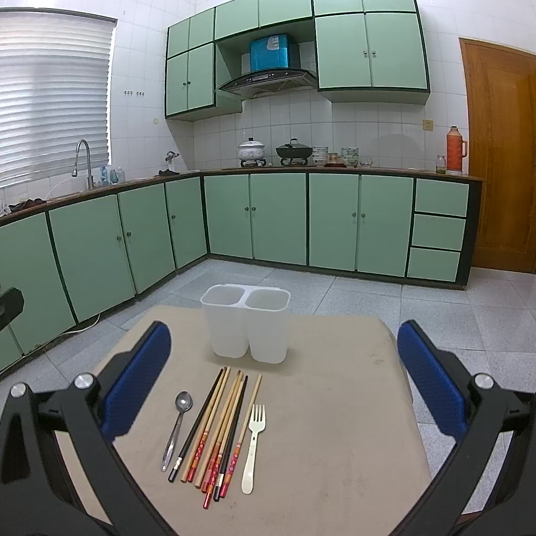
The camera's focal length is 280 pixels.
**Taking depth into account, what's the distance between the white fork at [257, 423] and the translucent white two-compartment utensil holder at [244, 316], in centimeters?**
About 17.8 centimeters

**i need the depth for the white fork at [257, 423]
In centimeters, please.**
About 34.1 centimeters

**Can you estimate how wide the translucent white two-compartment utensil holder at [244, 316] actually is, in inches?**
About 5.7 inches

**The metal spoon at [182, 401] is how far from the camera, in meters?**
About 0.367 meters

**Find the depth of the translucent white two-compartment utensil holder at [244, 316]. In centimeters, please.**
About 44.4 centimeters

